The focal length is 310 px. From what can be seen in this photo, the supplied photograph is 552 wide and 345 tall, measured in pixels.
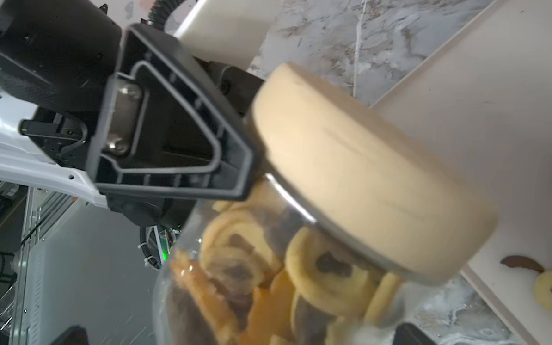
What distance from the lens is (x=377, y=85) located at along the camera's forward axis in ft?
1.331

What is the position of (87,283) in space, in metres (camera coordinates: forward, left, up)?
(0.557, 0.360, -0.196)

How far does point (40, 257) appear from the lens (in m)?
0.689

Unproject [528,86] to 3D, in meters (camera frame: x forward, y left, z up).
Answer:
(0.319, -0.234, 0.076)

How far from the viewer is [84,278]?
566 millimetres

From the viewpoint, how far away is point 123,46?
110mm

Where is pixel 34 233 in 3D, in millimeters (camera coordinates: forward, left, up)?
(759, 642, -152)

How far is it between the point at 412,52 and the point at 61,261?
748 millimetres

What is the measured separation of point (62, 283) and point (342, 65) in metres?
0.656

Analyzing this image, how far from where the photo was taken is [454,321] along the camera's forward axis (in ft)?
0.924

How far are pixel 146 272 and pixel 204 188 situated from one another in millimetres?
457

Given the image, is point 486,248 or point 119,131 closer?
point 119,131

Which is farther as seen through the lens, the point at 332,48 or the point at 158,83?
the point at 332,48

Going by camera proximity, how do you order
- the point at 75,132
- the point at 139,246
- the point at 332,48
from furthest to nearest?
the point at 139,246
the point at 332,48
the point at 75,132

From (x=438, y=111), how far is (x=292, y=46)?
0.257 metres

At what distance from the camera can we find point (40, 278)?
654 mm

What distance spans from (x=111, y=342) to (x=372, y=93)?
0.513 metres

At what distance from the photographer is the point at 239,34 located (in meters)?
0.167

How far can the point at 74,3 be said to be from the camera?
158 millimetres

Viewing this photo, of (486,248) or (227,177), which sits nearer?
(227,177)

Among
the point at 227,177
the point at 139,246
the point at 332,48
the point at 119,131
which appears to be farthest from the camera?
the point at 139,246

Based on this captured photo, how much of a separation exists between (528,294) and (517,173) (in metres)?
0.094

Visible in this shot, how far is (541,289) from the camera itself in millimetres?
260
